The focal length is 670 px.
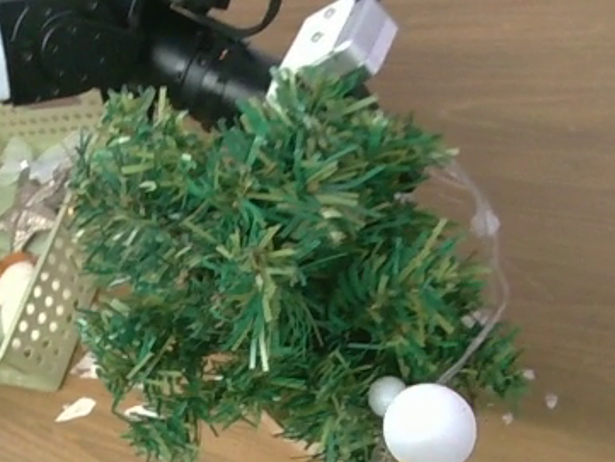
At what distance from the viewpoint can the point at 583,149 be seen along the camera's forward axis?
506 millimetres

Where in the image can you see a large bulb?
[428, 427]

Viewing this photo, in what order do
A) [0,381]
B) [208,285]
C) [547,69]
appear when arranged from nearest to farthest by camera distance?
[208,285]
[0,381]
[547,69]

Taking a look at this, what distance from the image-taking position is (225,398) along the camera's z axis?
0.859ft

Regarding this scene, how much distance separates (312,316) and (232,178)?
63mm

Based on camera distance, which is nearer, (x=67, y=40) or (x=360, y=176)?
(x=360, y=176)

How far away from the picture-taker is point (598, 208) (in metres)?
0.477

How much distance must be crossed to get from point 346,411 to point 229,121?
0.216 meters

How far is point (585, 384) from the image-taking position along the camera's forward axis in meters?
0.414

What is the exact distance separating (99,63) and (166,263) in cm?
18.2

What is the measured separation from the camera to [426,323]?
25.6 cm

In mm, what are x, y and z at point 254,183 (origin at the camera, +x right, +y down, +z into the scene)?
(-18, -16, 223)

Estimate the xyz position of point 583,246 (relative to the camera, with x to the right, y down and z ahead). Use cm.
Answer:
(18.0, 1.1, 46.5)

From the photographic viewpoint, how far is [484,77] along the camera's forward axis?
570 mm

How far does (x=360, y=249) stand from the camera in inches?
10.11

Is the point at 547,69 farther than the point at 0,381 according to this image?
Yes

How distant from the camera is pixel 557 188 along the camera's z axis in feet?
1.622

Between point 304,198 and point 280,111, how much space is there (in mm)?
34
